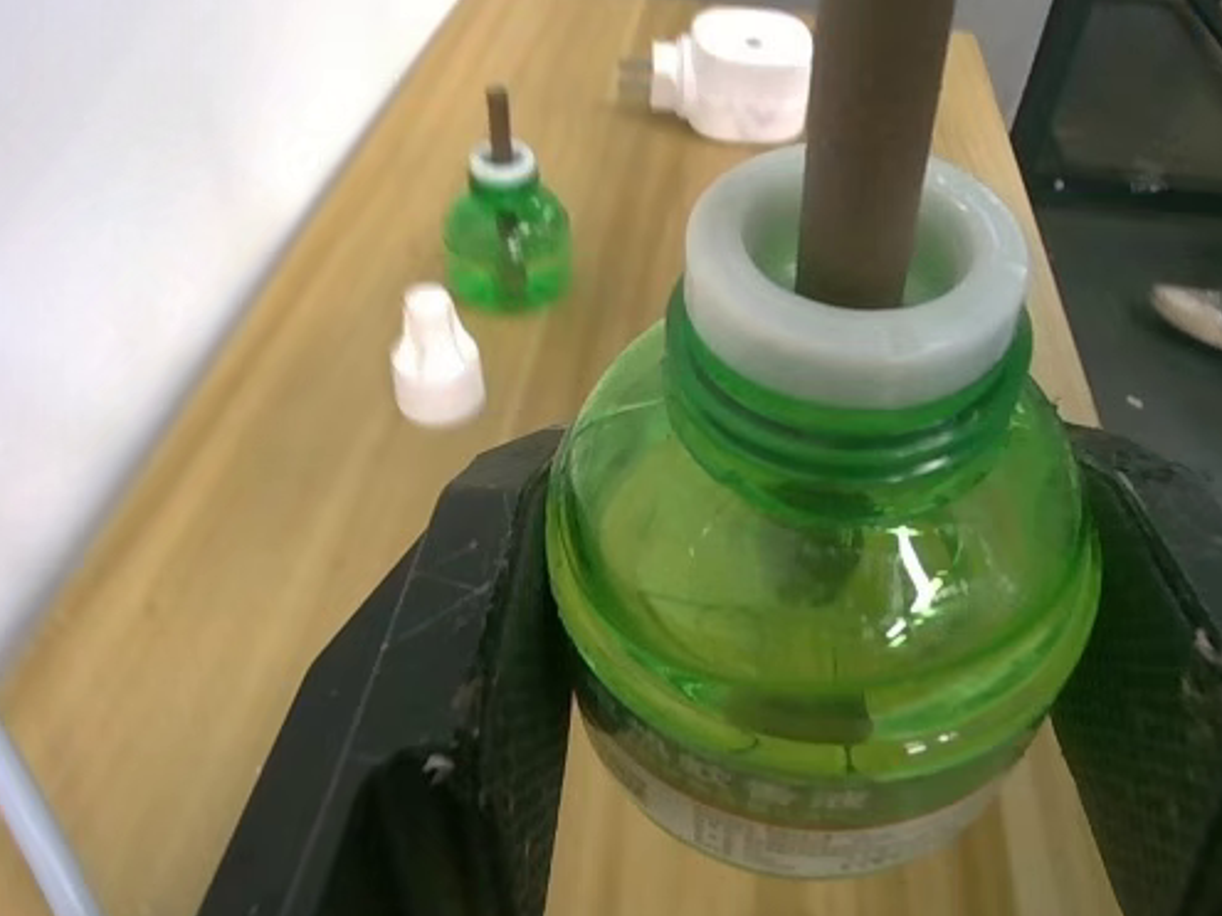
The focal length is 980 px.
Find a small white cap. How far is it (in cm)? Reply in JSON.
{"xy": [438, 359], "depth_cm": 28.3}
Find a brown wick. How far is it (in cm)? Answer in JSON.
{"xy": [889, 25], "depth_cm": 5.5}
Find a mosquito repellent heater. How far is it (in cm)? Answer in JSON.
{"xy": [729, 72], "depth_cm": 41.4}
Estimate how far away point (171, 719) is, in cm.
21.9
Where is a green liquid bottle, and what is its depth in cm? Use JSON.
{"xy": [820, 596], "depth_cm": 6.5}
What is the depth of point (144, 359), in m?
0.275
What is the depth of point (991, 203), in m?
0.068
